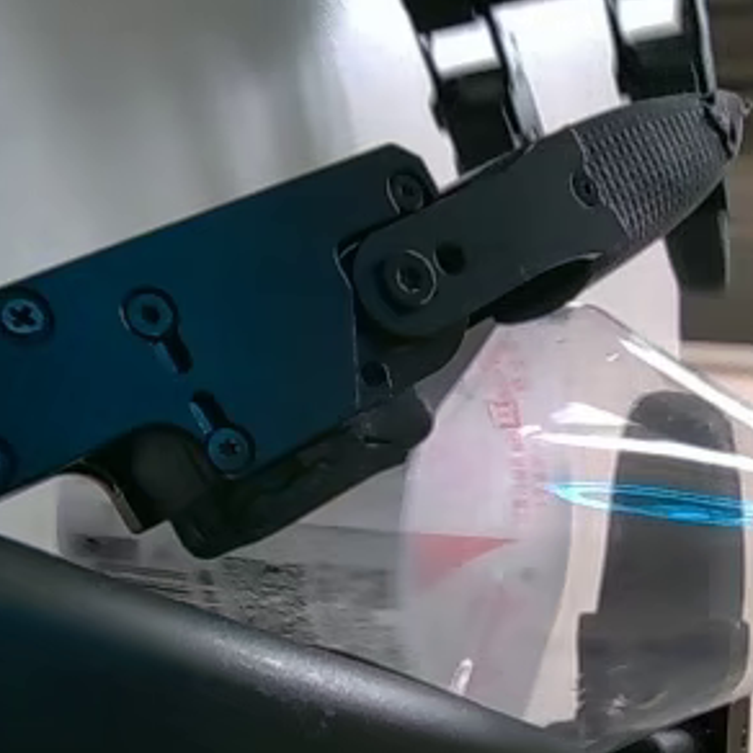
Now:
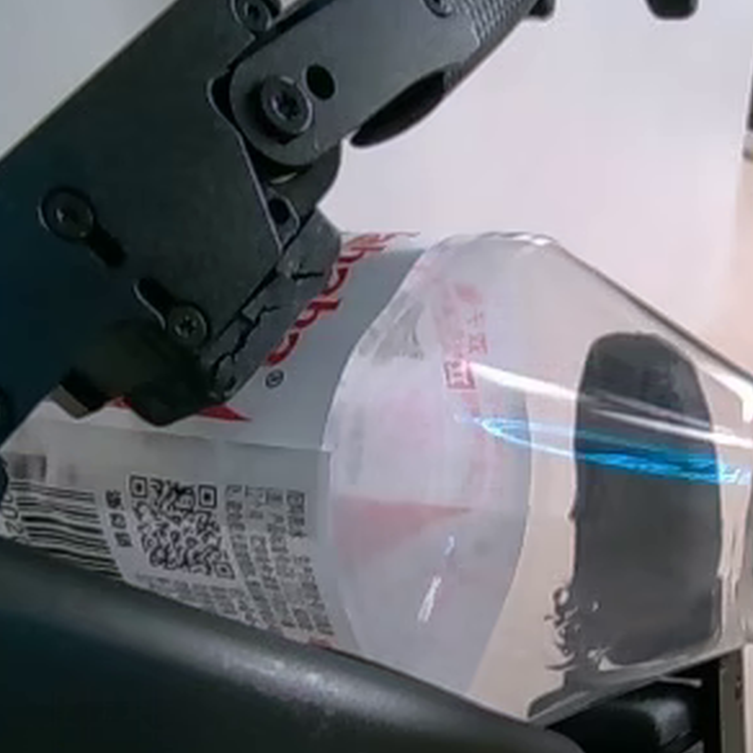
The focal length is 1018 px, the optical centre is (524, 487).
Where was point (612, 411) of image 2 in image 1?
moved
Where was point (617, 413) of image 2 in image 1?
moved
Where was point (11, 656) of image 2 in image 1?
on the gripper
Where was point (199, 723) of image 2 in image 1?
on the gripper
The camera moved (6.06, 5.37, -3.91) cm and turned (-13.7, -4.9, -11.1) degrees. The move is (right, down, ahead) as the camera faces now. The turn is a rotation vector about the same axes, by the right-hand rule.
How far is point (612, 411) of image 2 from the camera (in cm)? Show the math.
Same point in image 1: it moved, so can't triangulate
Estimated depth ≈ 10.6 cm
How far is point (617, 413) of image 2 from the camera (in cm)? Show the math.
Same point in image 1: it moved, so can't triangulate
Estimated depth ≈ 10.6 cm
